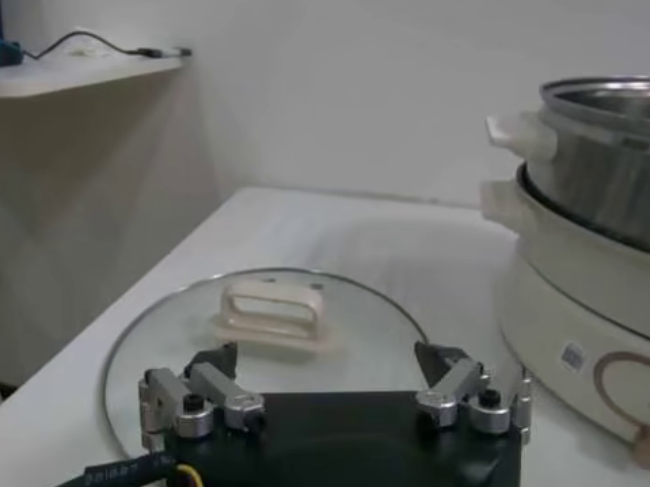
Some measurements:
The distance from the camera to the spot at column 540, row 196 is 34 cm.
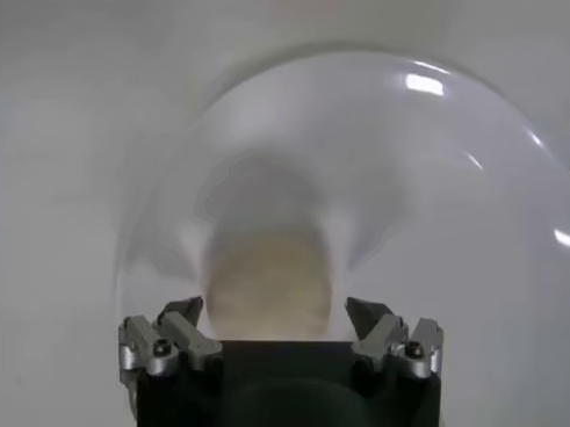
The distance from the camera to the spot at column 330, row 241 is 26 cm.
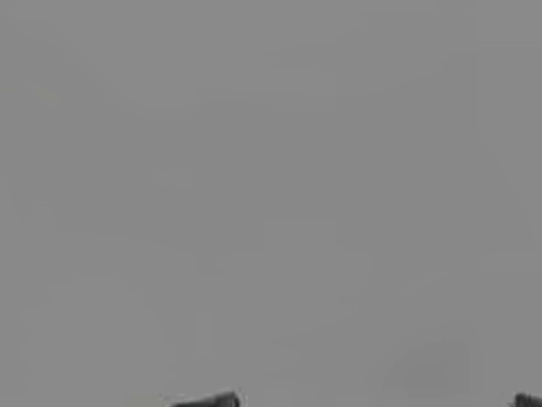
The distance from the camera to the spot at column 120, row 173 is 44 cm.
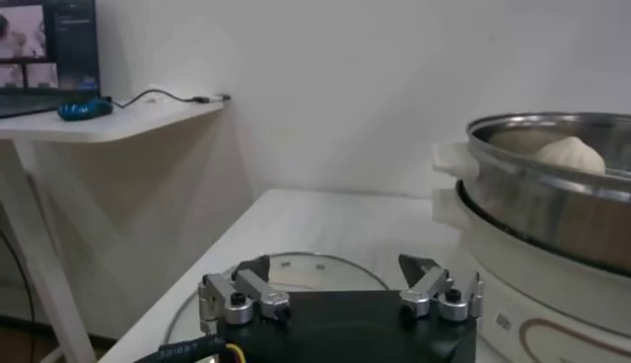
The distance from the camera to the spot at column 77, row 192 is 99 cm.
